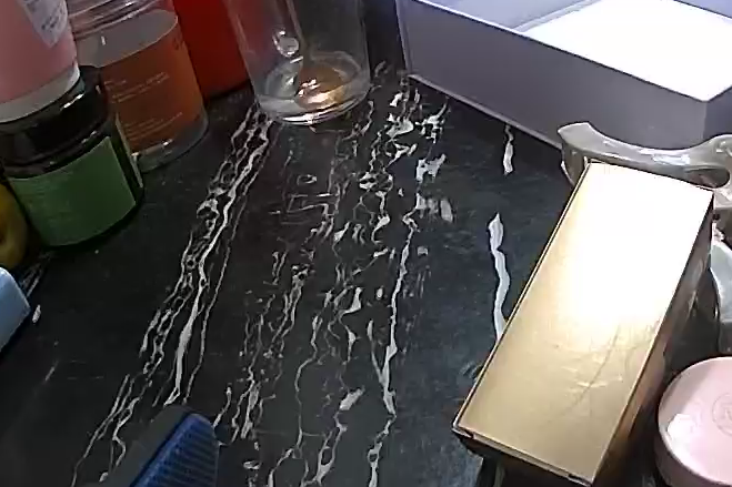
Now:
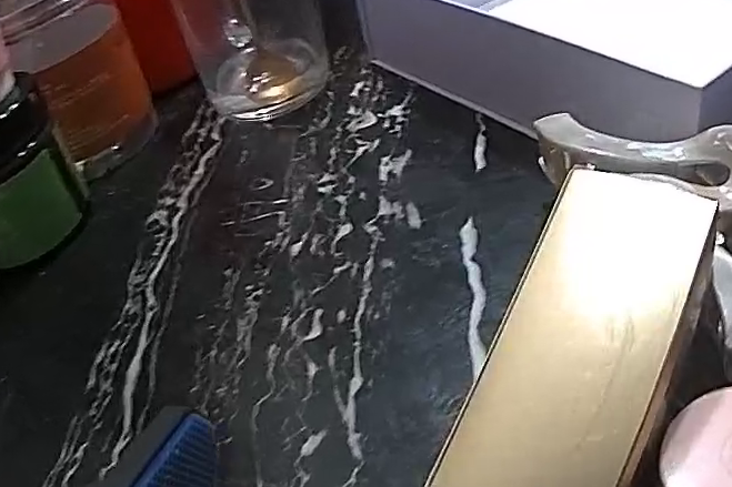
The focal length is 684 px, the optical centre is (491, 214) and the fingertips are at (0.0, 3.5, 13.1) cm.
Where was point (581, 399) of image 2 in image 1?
[587, 354]
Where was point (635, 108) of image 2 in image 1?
[649, 120]
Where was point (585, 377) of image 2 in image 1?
[591, 337]
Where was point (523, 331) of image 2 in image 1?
[539, 298]
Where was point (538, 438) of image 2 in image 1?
[549, 386]
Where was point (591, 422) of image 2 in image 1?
[596, 373]
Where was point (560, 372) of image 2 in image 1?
[569, 332]
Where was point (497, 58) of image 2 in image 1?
[525, 74]
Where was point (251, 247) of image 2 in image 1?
[297, 234]
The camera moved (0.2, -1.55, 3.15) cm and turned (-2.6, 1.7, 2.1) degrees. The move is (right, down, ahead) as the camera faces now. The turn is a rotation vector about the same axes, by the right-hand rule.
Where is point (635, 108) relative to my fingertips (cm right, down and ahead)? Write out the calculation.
Match in image 1: (649, 120)
Lens distortion: small
Without the rotation = (649, 120) rotated by (2.6, -1.7, -2.1) degrees = (625, 83)
Shift in y = 83 - 108 = -25 px
Pixels from centre = 83 - 214 = -131 px
Depth = (focal length · move down - pixels from centre · move ahead) / shift = (684 · (-1.55) - (-131) · 3.15) / (-25) = (-1060.2 - (-412.65)) / (-25) = -647.55 / (-25) = 25.9 cm
Right of the camera ≈ 5.6 cm
Down from the camera ≈ -4.1 cm
From the fingertips = (right, down, depth) - fingertips = (5.6, -4.1, 25.9) - (0.0, 3.5, 13.1) = (5.6, -7.6, 12.8) cm
Between the fingers? no
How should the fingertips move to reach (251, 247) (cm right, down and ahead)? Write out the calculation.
Match in image 1: (297, 234)
Lens distortion: small
Without the rotation = (297, 234) rotated by (2.6, -1.7, -2.1) degrees = (275, 211)
Shift in y = 211 - 247 = -36 px
Pixels from centre = 211 - 214 = -3 px
Depth = (focal length · move down - pixels from centre · move ahead) / shift = (684 · (-1.55) - (-3) · 3.15) / (-36) = (-1060.2 - (-9.45)) / (-36) = -1050.75 / (-36) = 29.2 cm
Right of the camera ≈ -10.7 cm
Down from the camera ≈ 1.5 cm
From the fingertips = (right, down, depth) - fingertips = (-10.7, 1.5, 29.2) - (0.0, 3.5, 13.1) = (-10.7, -2.0, 16.1) cm
Between the fingers? no
